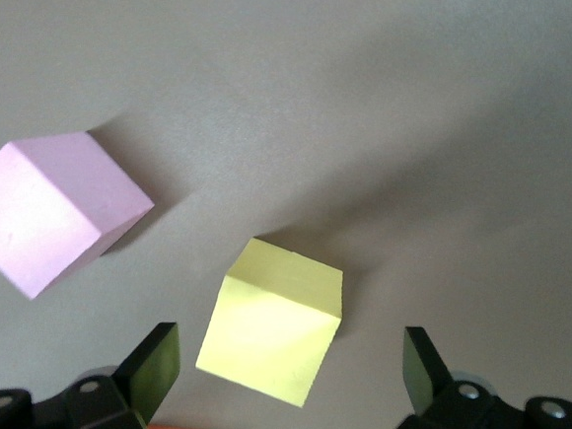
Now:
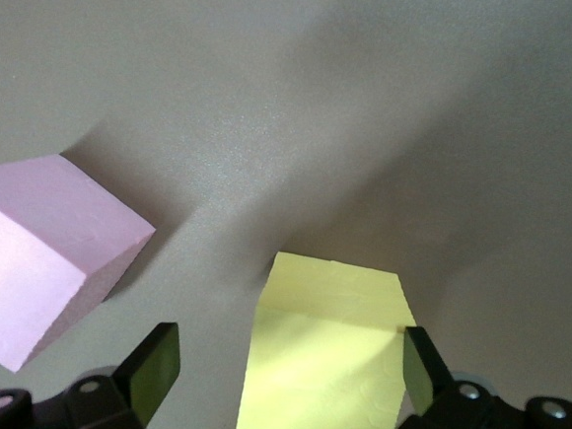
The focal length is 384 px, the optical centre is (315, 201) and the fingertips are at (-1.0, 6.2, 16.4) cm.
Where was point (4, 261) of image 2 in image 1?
[40, 214]
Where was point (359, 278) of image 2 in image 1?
[310, 269]
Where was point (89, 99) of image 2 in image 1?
[117, 92]
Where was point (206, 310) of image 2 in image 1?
[184, 276]
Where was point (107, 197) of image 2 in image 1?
[119, 173]
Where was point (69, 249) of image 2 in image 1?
[90, 212]
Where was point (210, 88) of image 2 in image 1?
[216, 101]
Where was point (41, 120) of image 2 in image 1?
[76, 103]
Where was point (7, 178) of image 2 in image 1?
[49, 150]
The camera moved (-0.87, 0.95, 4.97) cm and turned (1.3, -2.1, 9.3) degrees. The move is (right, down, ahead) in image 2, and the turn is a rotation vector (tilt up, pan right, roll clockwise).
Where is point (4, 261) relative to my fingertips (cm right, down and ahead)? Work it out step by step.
Match in image 1: (40, 214)
Lens distortion: small
With the camera's turn undone = (40, 214) rotated by (-1.3, 2.1, -9.3) degrees = (66, 264)
Disparity in x = 66 - 4 = 62 px
Pixels from centre = 66 - 315 = -249 px
Depth = (focal length · move right - pixels from centre · move ahead) / disparity = (384 · (-0.87) - (-249) · 4.97) / 62 = (-334.08 - (-1237.53)) / 62 = 903.45 / 62 = 14.6 cm
Right of the camera ≈ -12.0 cm
Down from the camera ≈ 2.3 cm
Offset = (right, down, depth) - fingertips = (-12.0, 2.3, 14.6) - (-1.0, 6.2, 16.4) = (-11.0, -3.9, -1.8) cm
Between the fingers? no
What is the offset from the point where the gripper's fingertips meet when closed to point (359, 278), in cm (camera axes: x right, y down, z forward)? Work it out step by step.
Match in image 1: (310, 269)
Lens distortion: small
With the camera's turn undone = (310, 269) rotated by (-1.3, 2.1, -9.3) degrees = (336, 277)
Disparity in x = 336 - 359 = -23 px
Pixels from centre = 336 - 315 = 21 px
Depth = (focal length · move right - pixels from centre · move ahead) / disparity = (384 · (-0.87) - 21 · 4.97) / (-23) = (-334.08 - 104.37) / (-23) = -438.45 / (-23) = 19.1 cm
Right of the camera = (x - centre x) · depth / focal length = (359 - 315) · 19.1 / 384 = 2.2 cm
Down from the camera = (y - centre y) · depth / focal length = (278 - 201) · 19.1 / 384 = 3.8 cm
Offset = (right, down, depth) - fingertips = (2.2, 3.8, 19.1) - (-1.0, 6.2, 16.4) = (3.2, -2.4, 2.7) cm
Between the fingers? no
